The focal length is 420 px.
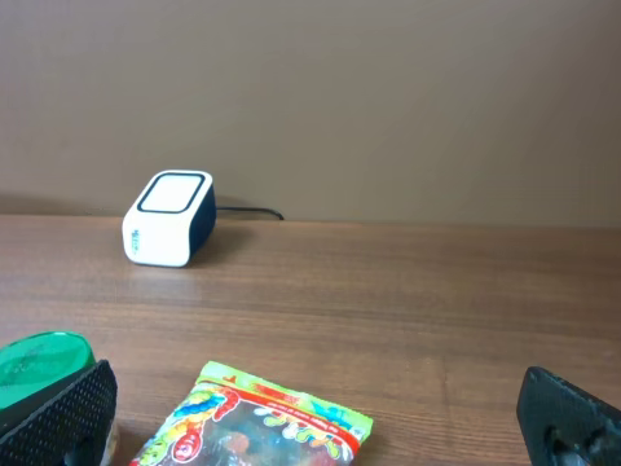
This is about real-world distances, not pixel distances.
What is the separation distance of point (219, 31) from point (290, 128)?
0.15m

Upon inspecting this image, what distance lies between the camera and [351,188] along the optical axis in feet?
2.01

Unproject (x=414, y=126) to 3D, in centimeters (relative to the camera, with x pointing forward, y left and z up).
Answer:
(55.9, -14.0, 14.3)

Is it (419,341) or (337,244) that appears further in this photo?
(337,244)

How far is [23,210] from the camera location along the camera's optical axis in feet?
2.30

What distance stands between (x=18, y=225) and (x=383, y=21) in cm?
61.2

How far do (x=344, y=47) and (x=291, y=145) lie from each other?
0.484 ft

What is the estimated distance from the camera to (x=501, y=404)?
315mm

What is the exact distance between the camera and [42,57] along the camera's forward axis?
0.58m

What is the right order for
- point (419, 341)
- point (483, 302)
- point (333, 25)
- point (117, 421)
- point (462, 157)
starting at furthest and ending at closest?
point (462, 157)
point (333, 25)
point (483, 302)
point (419, 341)
point (117, 421)

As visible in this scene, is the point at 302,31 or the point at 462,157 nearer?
the point at 302,31

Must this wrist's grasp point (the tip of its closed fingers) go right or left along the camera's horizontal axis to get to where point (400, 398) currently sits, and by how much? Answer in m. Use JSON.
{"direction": "right", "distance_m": 0.069}

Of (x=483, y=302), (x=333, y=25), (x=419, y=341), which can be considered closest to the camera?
(x=419, y=341)

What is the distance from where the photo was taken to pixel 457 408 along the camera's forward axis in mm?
313

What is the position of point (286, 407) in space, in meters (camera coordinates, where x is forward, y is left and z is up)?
(0.280, 0.016, -0.116)

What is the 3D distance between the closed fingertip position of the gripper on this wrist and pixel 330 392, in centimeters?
25.5

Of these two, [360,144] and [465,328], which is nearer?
[465,328]

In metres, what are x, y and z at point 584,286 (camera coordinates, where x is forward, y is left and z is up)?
(0.454, -0.301, -0.059)

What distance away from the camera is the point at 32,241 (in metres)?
0.60

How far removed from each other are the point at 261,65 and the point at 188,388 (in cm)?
40.7

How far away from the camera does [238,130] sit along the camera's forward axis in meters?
0.59

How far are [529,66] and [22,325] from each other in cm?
64.0

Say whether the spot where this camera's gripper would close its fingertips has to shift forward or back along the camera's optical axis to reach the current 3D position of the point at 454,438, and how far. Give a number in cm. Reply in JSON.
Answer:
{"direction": "forward", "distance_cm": 19.6}

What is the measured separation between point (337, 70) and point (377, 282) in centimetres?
27.7

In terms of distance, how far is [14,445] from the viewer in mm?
66

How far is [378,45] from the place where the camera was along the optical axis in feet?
1.71

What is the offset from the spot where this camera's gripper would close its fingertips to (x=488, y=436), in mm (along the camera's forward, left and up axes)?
(196, -123, -108)
